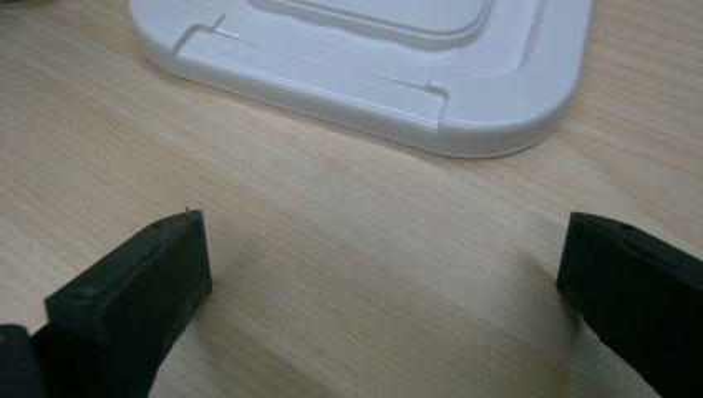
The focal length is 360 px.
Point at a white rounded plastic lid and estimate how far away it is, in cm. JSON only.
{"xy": [373, 57], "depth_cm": 12.6}
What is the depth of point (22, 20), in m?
0.147
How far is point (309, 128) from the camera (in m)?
0.121
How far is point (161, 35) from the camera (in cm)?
12.5
